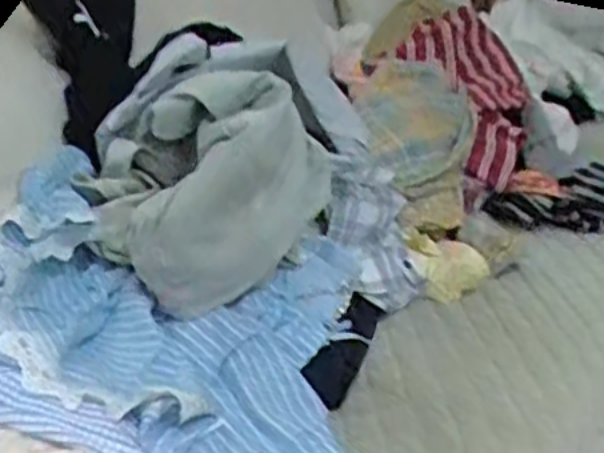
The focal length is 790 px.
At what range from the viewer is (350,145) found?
86.9cm

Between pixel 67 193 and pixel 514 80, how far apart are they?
82.8 centimetres

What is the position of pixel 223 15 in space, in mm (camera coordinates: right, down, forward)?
(-129, -345, 1282)

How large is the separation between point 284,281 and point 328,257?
0.261 ft

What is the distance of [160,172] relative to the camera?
0.843 metres

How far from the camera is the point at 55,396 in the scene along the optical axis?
0.625 meters

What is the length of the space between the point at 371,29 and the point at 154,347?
85.8 centimetres

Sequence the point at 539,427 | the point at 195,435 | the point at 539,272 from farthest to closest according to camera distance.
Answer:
the point at 539,272
the point at 539,427
the point at 195,435

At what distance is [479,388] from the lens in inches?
32.94

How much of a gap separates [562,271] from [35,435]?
2.381ft

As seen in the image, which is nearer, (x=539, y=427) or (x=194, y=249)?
(x=194, y=249)

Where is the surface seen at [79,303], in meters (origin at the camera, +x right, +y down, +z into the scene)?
(-0.213, 0.073, 0.747)

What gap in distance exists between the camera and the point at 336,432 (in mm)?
713

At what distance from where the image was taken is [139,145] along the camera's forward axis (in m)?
0.835

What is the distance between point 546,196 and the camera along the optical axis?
3.758ft

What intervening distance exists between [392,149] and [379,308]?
25.4 cm

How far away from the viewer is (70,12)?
0.882m

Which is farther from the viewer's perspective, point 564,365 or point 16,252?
point 564,365

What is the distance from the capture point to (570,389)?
858 millimetres

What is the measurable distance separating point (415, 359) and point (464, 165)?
0.394 m

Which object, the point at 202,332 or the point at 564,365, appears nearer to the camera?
the point at 202,332

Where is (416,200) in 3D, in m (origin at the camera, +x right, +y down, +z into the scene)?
(0.149, -0.034, 1.030)

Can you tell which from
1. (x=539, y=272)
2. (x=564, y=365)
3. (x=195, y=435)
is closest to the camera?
(x=195, y=435)
